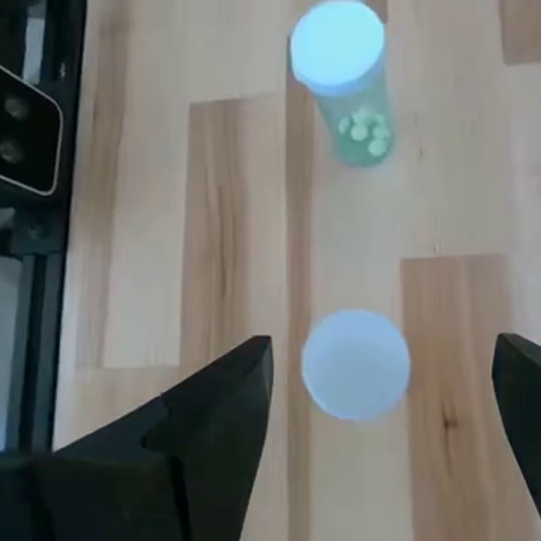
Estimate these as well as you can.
Depth to the upright orange bottle, please. Answer in a sentence.
By my estimate, the upright orange bottle is 11.6 cm from the camera.
Q: in the gripper frame, how should the end effector translate to align with the upright orange bottle? Answer in a sentence.
You point straight at the upright orange bottle after moving 0.7 cm to the left and 0.5 cm down.
